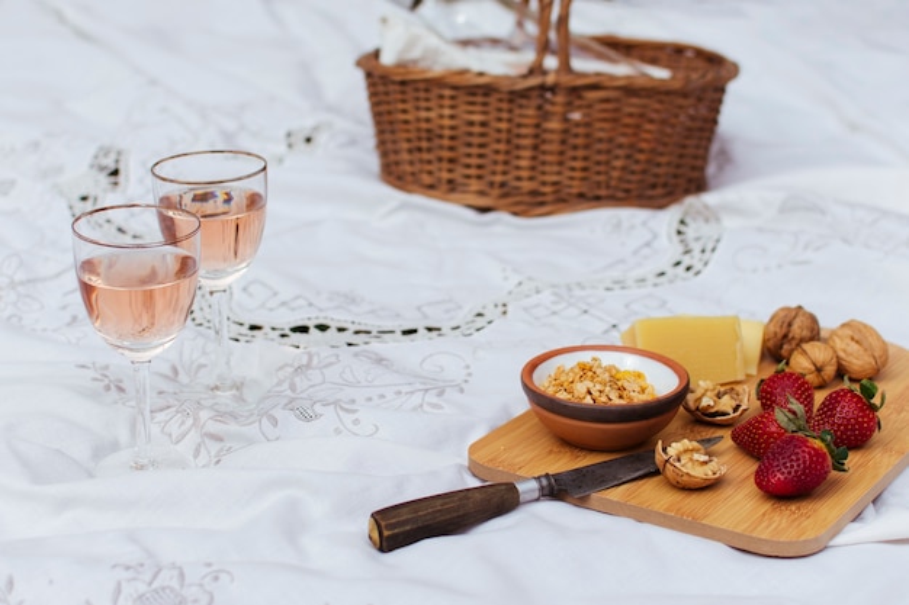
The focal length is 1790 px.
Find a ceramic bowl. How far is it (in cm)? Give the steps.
Position in the image: (606, 417)
Opposite edges: (527, 398), (684, 398)
Size in the image = 684 - 527 = 157 px
Actual size ~ 9.1 cm
Distance = focal length * actual size / size in the image = 1790 * 9.1 / 157 = 103.8 cm
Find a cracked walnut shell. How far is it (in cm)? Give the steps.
Position in the image: (687, 464)
Opposite edges: (654, 453), (725, 473)
Size in the image = sqrt((725 - 654)**2 + (473 - 453)**2) = 74 px
Actual size ~ 4.1 cm
Distance = focal length * actual size / size in the image = 1790 * 4.1 / 74 = 99.2 cm
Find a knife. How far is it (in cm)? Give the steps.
Position in the image: (500, 499)
Opposite edges: (369, 534), (720, 438)
Size in the image = sqrt((720 - 369)**2 + (534 - 438)**2) = 364 px
Actual size ~ 19.7 cm
Distance = focal length * actual size / size in the image = 1790 * 19.7 / 364 = 96.9 cm
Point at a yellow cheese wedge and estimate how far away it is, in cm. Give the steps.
Position in the image: (694, 344)
Opposite edges: (629, 328), (755, 369)
Size in the image = sqrt((755 - 629)**2 + (369 - 328)**2) = 133 px
Actual size ~ 8.5 cm
Distance = focal length * actual size / size in the image = 1790 * 8.5 / 133 = 114.4 cm
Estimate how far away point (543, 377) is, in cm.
108.7
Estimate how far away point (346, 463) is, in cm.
104.8
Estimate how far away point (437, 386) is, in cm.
117.1
